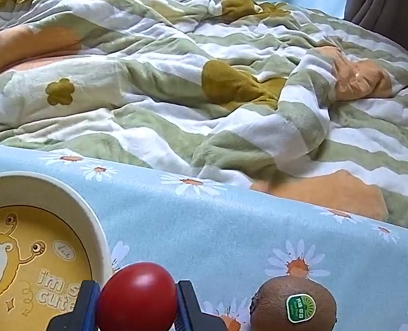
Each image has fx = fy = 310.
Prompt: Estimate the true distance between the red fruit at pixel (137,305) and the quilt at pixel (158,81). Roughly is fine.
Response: approximately 0.58 meters

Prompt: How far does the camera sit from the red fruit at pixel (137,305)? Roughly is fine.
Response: approximately 0.09 meters

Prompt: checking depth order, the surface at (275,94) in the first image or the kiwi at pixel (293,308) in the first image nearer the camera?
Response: the kiwi at pixel (293,308) in the first image

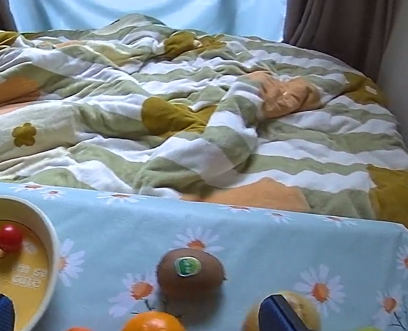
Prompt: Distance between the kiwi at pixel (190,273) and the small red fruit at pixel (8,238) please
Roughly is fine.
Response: approximately 0.20 meters

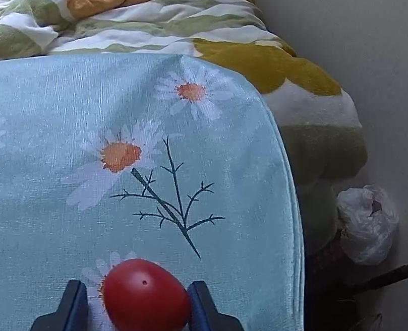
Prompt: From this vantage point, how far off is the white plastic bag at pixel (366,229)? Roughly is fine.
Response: approximately 0.54 meters

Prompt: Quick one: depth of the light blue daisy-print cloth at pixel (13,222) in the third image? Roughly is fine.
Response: approximately 0.12 meters

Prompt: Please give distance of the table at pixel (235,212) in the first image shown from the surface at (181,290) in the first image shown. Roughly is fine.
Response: approximately 0.16 meters

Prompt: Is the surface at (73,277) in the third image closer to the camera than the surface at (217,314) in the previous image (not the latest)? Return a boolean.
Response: true

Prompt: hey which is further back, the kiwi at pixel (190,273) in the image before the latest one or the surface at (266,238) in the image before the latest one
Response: the surface at (266,238) in the image before the latest one

